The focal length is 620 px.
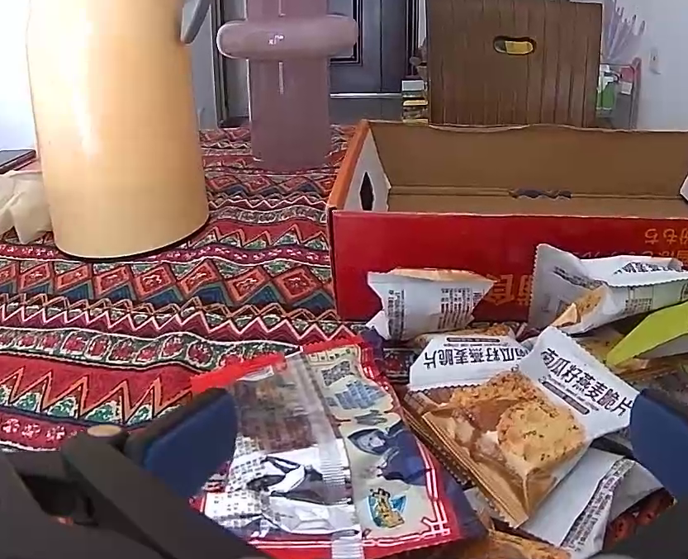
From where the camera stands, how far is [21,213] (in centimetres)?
48.8

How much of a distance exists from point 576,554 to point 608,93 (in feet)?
6.683

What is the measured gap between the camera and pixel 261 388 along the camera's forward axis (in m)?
0.257

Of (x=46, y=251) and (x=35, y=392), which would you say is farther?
(x=46, y=251)

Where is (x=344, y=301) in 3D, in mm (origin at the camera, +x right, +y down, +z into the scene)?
(0, 13, 360)

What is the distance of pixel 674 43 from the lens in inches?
64.48

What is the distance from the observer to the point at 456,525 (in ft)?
0.625

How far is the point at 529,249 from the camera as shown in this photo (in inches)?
12.91

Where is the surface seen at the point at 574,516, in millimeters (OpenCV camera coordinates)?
(80, 87, 200)

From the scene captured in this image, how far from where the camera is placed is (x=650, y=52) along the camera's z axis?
1.841 metres

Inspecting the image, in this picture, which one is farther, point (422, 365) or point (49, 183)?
point (49, 183)

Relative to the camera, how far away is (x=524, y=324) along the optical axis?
35.3 centimetres

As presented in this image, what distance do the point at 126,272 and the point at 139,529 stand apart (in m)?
0.394

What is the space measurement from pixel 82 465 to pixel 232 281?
33.9 cm

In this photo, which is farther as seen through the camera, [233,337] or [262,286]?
[262,286]

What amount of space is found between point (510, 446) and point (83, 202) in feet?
1.186

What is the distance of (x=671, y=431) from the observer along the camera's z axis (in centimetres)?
10.9

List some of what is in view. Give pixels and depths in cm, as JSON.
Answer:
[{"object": "white cracker packet", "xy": [525, 419], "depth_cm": 22.6}, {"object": "pink flower vase", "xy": [286, 72], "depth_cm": 60.2}, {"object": "open red cardboard box", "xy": [574, 244], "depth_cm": 32.3}, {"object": "tall yellow thermos jug", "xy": [111, 72], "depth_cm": 40.1}, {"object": "red foil packet", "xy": [320, 450], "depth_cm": 20.8}]
